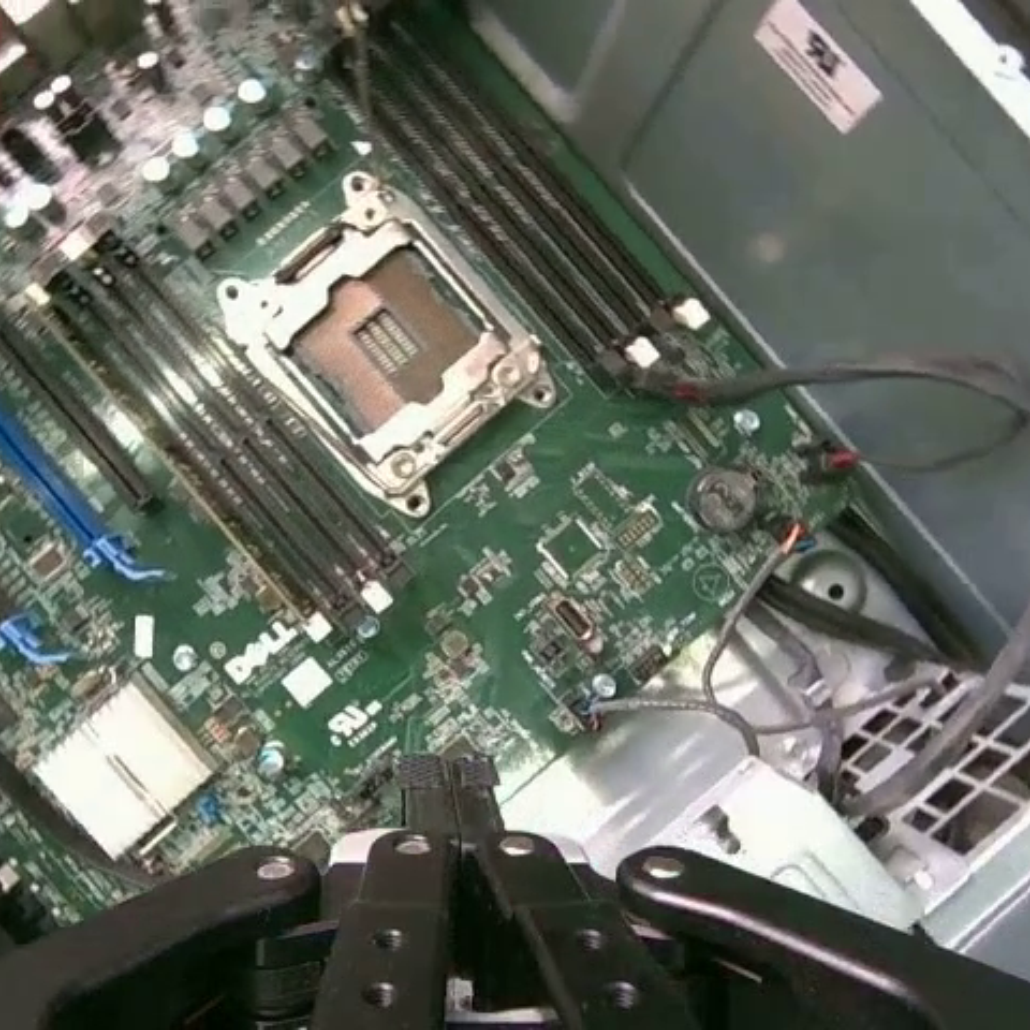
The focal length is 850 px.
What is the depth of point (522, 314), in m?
0.287
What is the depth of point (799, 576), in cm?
30.3
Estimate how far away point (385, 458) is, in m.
0.283
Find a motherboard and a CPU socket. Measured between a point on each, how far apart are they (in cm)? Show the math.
Motherboard: at (211, 471), depth ≈ 28.5 cm
CPU socket: at (383, 337), depth ≈ 28.5 cm
Offset across the image ≈ 7.3 cm
Depth offset = 28.5 - 28.5 = 0.0 cm
Total distance = √(offset across the image² + depth offset²) = √(7.3² + 0.0²) = 7.3 cm
